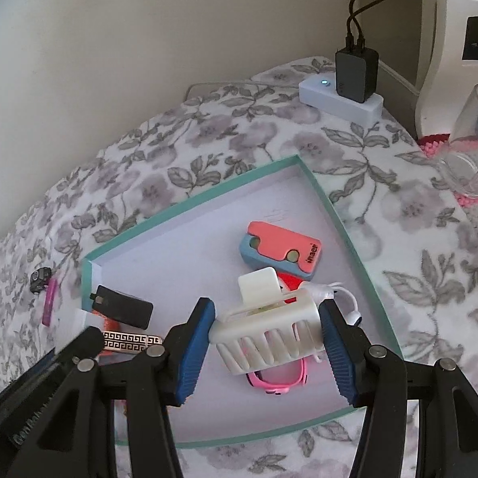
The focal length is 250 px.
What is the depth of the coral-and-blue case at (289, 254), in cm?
22.5
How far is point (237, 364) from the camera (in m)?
0.11
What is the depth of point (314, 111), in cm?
30.7
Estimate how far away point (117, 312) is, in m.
0.19
